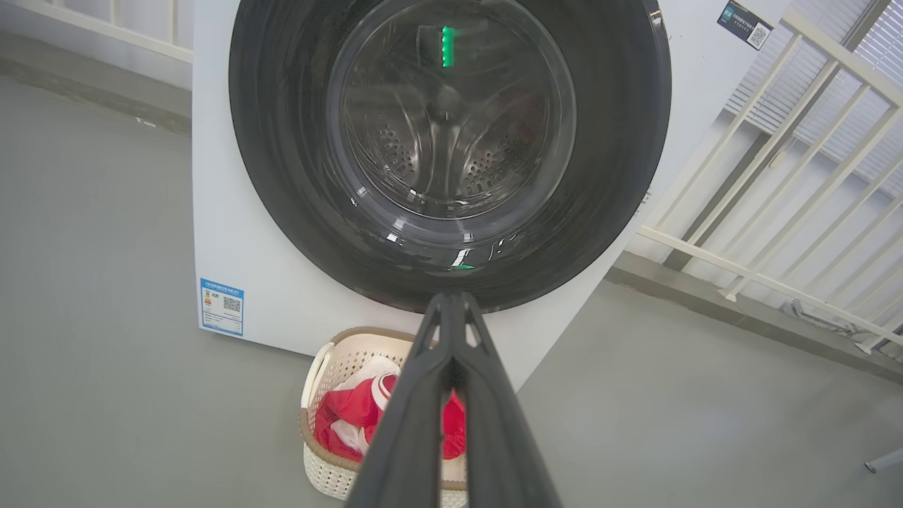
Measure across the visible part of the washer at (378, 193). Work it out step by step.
True span ≈ 62.6 cm
Edges: (194, 193), (661, 193)
Apparent span = 661 - 194 = 467 px
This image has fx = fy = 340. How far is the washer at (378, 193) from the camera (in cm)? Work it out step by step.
Depth = focal length × true span / apparent span = 340 × 62.6 / 467 = 45.6 cm
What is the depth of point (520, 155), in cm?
44.7
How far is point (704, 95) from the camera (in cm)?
40.0
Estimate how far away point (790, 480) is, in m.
0.761
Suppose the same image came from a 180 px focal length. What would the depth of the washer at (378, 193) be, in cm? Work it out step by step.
Depth = focal length × true span / apparent span = 180 × 62.6 / 467 = 24.1 cm
